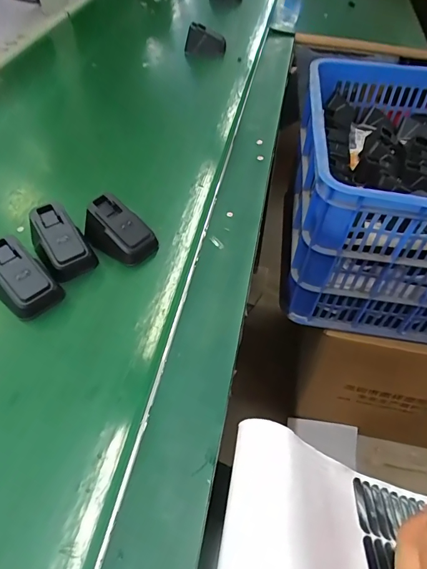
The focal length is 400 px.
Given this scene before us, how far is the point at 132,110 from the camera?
90.1cm

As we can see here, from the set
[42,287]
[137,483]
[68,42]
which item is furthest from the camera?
[68,42]

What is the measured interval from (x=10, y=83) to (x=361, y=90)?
2.521 ft

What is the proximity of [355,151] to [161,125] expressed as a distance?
0.43 meters

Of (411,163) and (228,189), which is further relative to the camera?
(411,163)

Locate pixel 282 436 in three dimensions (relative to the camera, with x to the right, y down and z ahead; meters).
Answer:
(0.048, 0.105, 0.274)

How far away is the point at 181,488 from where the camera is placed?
0.24 meters

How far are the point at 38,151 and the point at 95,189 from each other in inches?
6.40

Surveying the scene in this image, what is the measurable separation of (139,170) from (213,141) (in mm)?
243

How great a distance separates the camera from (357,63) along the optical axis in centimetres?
74.1

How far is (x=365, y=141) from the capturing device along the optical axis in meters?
0.72

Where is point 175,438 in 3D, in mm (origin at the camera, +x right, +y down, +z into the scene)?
(-26, 103, 265)

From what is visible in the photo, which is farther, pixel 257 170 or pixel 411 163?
pixel 411 163

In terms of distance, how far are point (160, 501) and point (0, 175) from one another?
3.388 feet

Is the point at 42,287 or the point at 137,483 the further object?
the point at 42,287

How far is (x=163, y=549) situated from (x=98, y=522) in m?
0.04

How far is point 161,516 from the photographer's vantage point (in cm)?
23.4

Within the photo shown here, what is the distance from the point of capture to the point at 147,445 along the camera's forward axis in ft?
0.87

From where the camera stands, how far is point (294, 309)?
70.8 centimetres

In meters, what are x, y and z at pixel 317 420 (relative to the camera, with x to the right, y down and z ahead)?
(0.249, 0.327, 0.953)

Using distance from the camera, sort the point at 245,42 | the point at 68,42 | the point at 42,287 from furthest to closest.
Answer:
the point at 245,42 > the point at 68,42 > the point at 42,287

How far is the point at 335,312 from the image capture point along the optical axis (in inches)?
27.41

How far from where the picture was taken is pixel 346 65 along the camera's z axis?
74.5 cm
